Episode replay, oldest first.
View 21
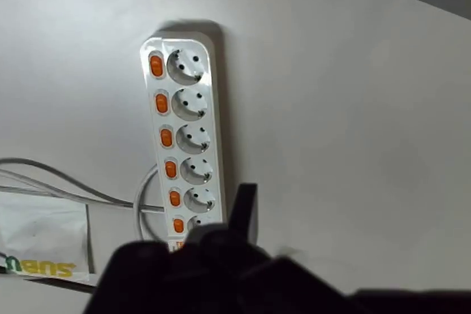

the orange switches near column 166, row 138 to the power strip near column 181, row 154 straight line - 2.6cm
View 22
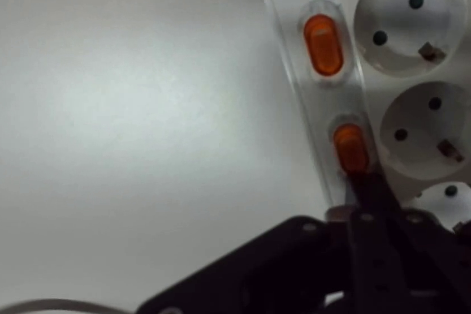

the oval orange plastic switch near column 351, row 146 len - 2.1cm
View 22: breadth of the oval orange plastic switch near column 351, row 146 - 1.2cm
